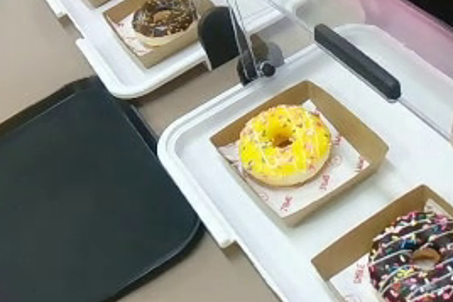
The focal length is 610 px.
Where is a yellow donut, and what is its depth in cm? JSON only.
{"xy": [283, 147], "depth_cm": 60.0}
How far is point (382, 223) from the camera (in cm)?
52.9
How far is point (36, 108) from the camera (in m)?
0.790
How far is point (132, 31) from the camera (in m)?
0.845
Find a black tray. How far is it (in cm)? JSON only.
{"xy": [70, 215], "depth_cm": 65.7}
